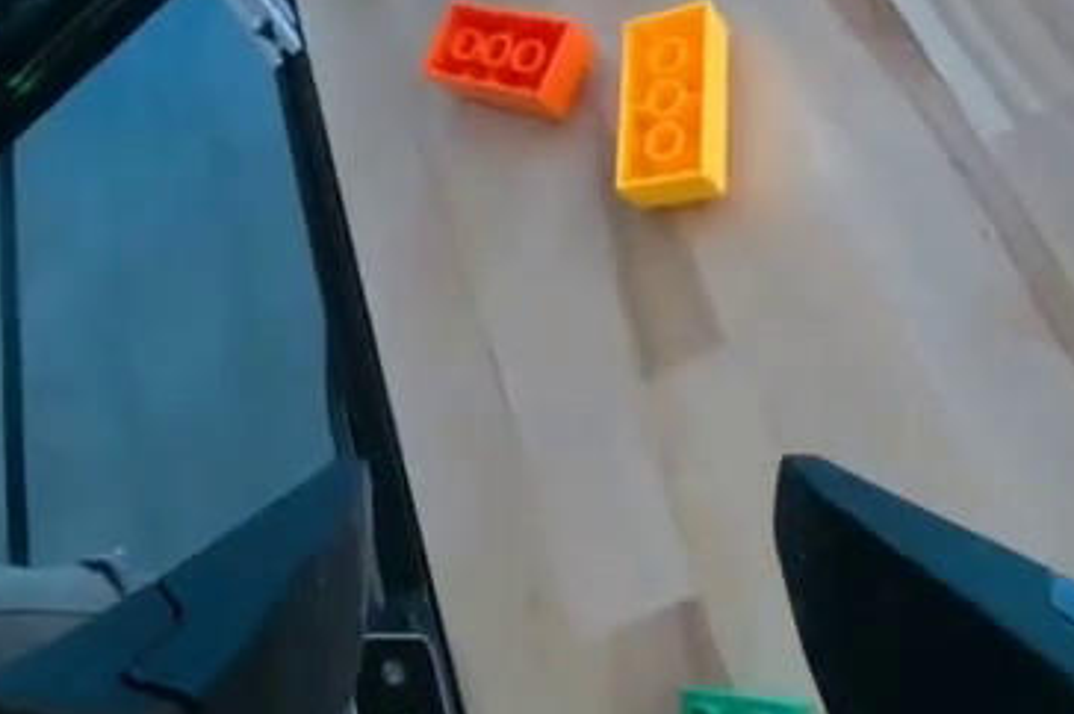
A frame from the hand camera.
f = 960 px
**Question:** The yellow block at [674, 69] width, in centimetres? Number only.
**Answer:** 3.6

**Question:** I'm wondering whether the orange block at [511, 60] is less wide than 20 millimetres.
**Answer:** No

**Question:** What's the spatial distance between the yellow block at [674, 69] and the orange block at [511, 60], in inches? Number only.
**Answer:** 2.8

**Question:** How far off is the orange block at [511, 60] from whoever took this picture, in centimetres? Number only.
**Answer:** 37.1

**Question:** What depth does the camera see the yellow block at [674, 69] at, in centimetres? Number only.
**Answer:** 32.9

